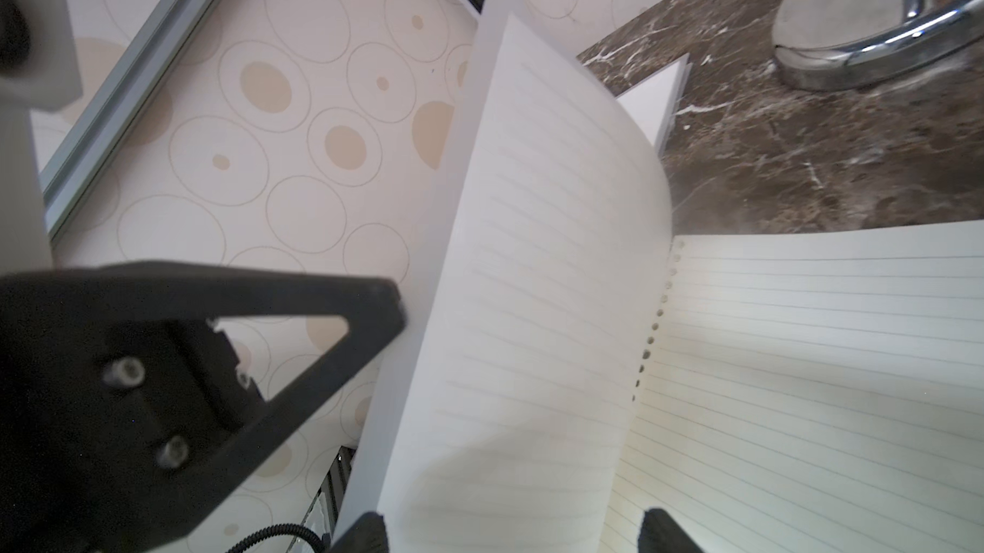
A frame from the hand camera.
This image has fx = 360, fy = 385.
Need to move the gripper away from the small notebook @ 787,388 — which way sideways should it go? Left.
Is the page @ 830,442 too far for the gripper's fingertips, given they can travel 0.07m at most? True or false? True.
